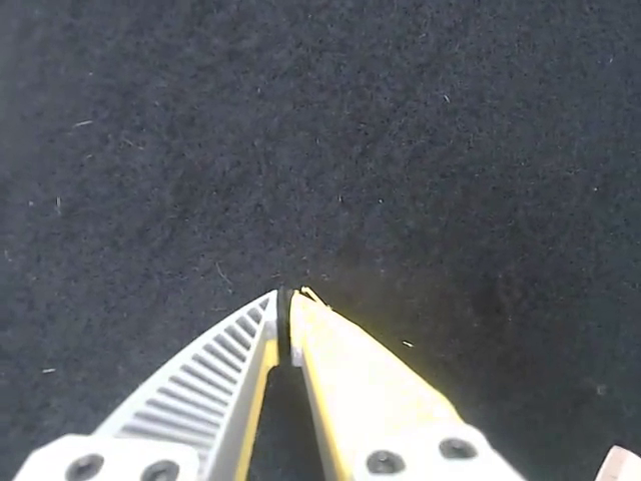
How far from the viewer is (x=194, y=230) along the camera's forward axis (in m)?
0.153

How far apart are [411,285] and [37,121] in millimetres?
137

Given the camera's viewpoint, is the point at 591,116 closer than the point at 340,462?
No

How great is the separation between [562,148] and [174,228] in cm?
15.0

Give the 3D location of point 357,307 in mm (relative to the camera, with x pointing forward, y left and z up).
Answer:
(159, -17, -25)

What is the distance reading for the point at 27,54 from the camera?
15.0cm

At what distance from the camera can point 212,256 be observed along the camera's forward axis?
0.153 m

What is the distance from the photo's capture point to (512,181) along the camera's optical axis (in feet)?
0.572

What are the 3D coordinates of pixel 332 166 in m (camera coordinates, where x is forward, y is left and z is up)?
(0.163, -0.008, 0.024)

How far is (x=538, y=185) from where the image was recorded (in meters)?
0.176

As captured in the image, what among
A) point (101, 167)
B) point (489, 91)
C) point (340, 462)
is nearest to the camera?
point (340, 462)

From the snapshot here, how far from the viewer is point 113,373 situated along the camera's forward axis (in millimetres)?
144

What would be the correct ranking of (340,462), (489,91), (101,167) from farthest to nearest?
1. (489,91)
2. (101,167)
3. (340,462)

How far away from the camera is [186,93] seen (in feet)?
0.516

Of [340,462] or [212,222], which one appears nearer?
[340,462]

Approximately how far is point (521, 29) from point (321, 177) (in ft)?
0.340

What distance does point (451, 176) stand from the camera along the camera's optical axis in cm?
17.0

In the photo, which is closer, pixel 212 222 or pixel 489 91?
pixel 212 222

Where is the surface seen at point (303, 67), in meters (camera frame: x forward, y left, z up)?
(0.165, 0.002, 0.060)

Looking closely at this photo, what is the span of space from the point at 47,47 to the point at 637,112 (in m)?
0.226

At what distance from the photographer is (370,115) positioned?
0.168 metres

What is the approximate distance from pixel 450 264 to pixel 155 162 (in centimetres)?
10.9

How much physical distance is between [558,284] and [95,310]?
0.539 ft
